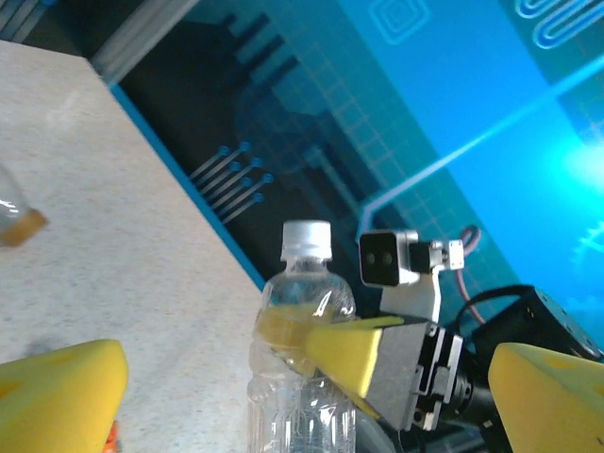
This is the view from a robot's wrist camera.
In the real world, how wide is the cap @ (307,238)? 3.0 cm
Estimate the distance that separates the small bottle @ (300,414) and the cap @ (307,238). 10.0 cm
